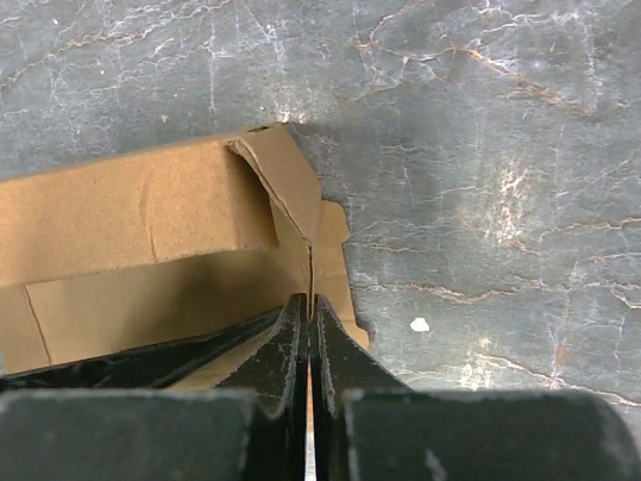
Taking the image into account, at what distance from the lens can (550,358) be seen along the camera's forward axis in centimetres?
17.9

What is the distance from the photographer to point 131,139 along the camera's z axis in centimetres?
20.1

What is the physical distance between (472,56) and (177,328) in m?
0.166

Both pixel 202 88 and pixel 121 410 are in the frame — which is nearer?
pixel 121 410

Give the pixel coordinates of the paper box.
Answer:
(117, 219)

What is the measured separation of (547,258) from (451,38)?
86 millimetres

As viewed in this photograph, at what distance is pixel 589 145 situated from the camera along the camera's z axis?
0.158 meters

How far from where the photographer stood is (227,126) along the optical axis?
0.189 m

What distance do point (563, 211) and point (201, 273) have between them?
0.147m

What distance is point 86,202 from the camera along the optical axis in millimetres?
106

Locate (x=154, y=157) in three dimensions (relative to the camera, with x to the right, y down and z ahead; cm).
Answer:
(-3.7, -1.9, 10.4)

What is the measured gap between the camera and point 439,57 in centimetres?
16.3

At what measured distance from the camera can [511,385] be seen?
185 mm

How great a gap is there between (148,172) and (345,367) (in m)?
0.061

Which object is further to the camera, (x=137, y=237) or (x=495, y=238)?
(x=495, y=238)

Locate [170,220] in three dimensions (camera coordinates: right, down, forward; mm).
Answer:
(-33, -4, 103)

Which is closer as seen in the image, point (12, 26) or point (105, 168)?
point (105, 168)

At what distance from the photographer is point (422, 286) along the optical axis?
0.184m
